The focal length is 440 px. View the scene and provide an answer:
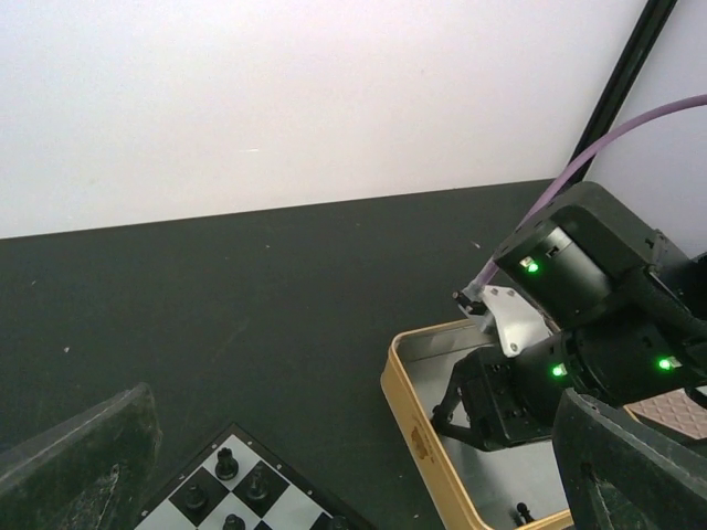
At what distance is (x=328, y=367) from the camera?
0.438 metres

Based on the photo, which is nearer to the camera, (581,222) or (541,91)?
(581,222)

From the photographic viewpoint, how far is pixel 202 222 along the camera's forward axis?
1.948ft

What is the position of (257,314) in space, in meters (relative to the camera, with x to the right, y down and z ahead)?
(-0.108, 0.052, 0.479)

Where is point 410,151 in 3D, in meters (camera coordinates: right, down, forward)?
(0.090, -0.188, 0.702)

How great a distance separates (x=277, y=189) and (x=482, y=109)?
354mm

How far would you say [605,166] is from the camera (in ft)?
2.675

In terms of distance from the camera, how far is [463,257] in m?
0.605

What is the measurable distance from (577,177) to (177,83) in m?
0.736

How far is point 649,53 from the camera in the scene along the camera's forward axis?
71.3 cm

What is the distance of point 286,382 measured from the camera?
1.369 feet

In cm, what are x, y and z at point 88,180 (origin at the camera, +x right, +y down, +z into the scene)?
(-33.8, -11.0, 54.4)

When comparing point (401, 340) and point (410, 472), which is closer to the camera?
point (410, 472)

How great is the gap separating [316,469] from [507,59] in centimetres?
63.0

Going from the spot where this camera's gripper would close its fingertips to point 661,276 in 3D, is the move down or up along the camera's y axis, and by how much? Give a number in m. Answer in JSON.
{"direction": "up", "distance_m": 0.028}

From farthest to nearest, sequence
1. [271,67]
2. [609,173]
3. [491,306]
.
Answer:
1. [609,173]
2. [271,67]
3. [491,306]

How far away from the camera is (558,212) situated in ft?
0.747

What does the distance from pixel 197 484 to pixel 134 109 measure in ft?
1.392

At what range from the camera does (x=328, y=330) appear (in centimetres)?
47.4

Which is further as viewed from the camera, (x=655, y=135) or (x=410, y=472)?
(x=655, y=135)

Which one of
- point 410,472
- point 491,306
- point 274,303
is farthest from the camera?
point 274,303

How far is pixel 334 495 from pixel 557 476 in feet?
0.653

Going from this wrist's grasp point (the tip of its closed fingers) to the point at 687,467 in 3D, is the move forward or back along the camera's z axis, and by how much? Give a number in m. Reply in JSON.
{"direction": "back", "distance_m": 0.035}

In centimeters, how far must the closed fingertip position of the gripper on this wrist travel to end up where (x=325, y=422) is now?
31.5

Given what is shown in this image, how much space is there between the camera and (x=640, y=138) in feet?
2.458

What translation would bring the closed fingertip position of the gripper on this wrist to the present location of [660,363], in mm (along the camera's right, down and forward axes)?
(159, 18, 129)

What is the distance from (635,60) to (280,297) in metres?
0.709
